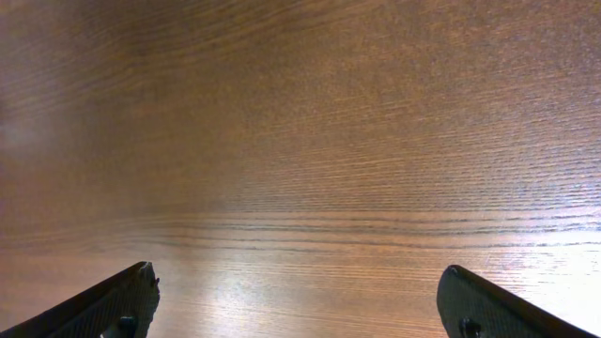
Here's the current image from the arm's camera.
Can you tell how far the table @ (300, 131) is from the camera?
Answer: 0.235 meters
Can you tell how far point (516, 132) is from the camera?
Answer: 0.185 meters
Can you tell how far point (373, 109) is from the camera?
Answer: 0.212 meters
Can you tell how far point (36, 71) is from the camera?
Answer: 0.326 meters
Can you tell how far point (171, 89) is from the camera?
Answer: 0.268 meters
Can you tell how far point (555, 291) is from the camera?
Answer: 0.199 meters
